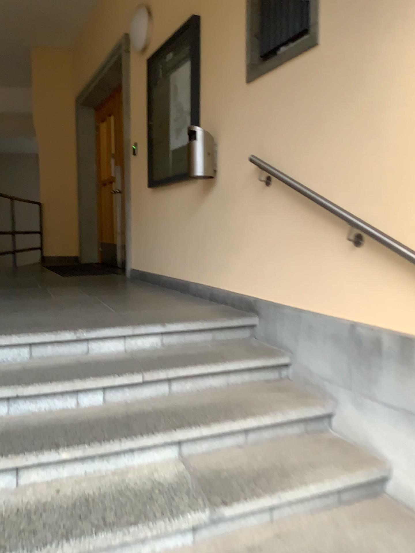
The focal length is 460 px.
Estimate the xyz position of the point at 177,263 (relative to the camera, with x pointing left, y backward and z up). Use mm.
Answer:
(242, -3771, 57)

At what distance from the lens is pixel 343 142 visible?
2.03 metres

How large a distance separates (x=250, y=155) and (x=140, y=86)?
2416 millimetres

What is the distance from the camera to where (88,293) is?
3.52 m

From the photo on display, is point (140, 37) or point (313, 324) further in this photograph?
point (140, 37)

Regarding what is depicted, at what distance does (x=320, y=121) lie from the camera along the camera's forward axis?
7.13ft

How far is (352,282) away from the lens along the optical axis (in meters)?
2.02

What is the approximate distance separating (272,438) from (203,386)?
0.40m

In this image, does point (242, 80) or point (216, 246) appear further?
point (216, 246)

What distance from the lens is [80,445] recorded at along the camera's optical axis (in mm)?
1723

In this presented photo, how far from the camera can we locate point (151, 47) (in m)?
4.30

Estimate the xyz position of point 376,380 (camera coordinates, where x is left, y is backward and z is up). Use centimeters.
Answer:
(-69, -186, -45)

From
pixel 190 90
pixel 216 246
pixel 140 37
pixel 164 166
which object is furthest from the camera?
pixel 140 37

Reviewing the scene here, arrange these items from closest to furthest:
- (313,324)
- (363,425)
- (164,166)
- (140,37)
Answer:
(363,425) → (313,324) → (164,166) → (140,37)

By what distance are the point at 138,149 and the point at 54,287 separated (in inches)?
68.3

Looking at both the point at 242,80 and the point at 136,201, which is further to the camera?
the point at 136,201

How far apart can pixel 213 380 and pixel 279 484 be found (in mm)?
621

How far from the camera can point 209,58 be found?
3193mm

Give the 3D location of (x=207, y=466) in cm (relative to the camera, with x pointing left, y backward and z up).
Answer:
(0, -180, -77)

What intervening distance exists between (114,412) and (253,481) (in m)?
0.64

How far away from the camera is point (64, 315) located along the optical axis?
8.72 feet

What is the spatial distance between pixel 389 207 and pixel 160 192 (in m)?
2.64

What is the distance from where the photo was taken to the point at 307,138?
227 cm
